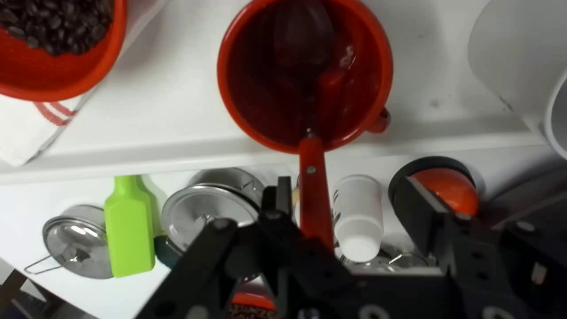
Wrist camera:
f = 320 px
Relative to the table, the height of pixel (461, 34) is 0 mm.
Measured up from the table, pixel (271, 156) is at 20 mm.
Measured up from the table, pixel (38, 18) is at 26 mm.
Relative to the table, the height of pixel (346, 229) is 61 mm.
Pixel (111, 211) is 34 mm above the table.
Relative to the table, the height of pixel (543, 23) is 75 mm.
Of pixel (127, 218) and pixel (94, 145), pixel (127, 218) is higher.
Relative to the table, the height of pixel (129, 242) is 38 mm.
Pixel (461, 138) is 22 mm above the table.
